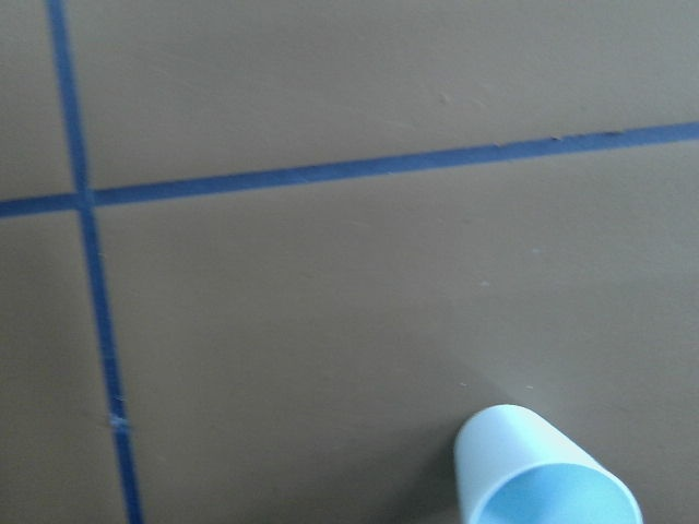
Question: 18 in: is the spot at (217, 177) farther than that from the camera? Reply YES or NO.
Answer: NO

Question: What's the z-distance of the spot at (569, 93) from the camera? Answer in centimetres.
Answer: Around 27.9 cm.

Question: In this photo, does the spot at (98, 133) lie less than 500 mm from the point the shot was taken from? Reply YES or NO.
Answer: YES

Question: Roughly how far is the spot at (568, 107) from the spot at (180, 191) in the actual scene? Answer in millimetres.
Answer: About 220 mm.

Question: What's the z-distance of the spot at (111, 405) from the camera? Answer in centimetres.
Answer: The depth is 30.0 cm.

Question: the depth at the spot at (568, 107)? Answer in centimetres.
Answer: About 28.0 cm.

